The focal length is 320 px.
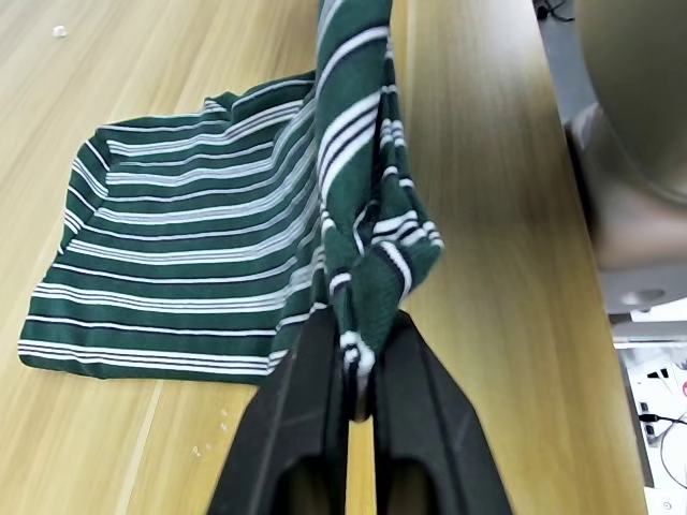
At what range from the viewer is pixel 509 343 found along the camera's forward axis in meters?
0.17

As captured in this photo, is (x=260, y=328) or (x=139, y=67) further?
(x=139, y=67)

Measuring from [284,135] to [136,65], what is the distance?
274 mm

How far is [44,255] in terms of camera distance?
0.27 metres

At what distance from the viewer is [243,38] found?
1.164ft

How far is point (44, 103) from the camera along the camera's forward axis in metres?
0.39

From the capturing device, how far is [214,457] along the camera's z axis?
0.570ft

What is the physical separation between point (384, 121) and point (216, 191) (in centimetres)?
17.9

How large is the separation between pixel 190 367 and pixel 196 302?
3.8cm

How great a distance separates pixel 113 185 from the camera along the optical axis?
0.887 feet

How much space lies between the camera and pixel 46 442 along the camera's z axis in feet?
0.65

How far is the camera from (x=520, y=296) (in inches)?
6.89

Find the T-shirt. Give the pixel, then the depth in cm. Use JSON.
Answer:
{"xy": [364, 268], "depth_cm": 7.2}

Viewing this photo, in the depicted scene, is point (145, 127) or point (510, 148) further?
point (145, 127)

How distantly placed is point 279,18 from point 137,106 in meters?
0.18

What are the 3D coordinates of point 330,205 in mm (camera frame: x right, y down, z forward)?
(-5, -20, 88)

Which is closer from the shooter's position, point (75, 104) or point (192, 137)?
point (192, 137)

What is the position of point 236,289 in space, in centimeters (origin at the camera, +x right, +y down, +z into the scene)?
(-6.7, 0.6, 19.3)
